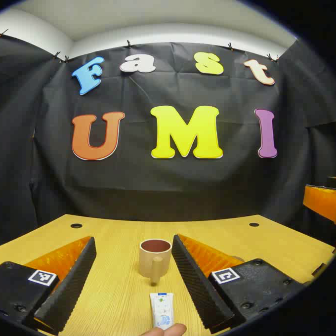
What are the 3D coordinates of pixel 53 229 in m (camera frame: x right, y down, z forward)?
(-0.430, 0.273, 0.445)

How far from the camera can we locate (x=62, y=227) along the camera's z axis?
48.8 cm

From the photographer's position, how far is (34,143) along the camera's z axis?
0.628 m

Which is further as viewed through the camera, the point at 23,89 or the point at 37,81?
the point at 37,81

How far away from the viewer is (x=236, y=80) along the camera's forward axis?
806mm

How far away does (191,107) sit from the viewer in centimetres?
74.7

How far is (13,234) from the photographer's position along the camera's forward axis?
17.53 inches

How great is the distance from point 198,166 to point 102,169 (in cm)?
44.3

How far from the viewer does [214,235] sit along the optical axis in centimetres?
54.8

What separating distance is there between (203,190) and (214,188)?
0.056 m

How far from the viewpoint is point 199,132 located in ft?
2.404

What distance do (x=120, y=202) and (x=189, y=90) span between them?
0.742 m

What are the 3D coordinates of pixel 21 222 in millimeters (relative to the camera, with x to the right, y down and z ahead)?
(-750, 326, 511)

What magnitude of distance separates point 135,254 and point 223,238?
32.6cm

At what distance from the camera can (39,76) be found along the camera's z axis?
1.891ft

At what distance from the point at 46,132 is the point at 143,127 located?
20.87 inches

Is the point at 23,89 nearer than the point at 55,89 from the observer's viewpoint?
Yes

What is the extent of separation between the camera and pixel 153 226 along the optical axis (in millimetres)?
631

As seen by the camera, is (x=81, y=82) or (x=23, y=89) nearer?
(x=23, y=89)

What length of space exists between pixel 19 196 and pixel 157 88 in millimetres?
985

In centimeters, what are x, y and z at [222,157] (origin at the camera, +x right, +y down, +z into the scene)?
(26.6, -5.6, 73.3)
